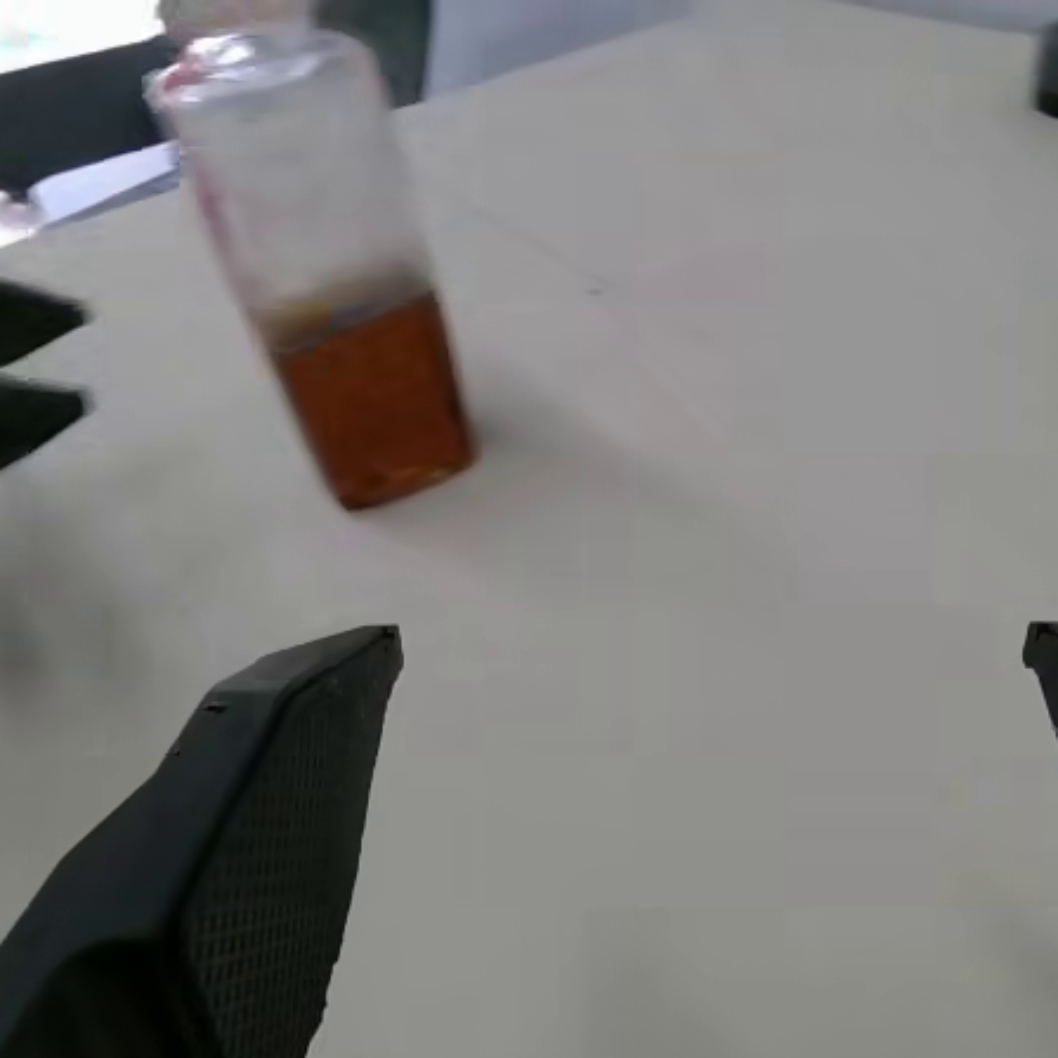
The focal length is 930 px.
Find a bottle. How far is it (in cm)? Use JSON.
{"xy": [272, 105], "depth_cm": 23.3}
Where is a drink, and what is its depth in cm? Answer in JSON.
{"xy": [374, 390], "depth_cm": 29.4}
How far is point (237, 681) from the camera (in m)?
0.078
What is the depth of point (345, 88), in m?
0.245
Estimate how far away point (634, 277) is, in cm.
42.3
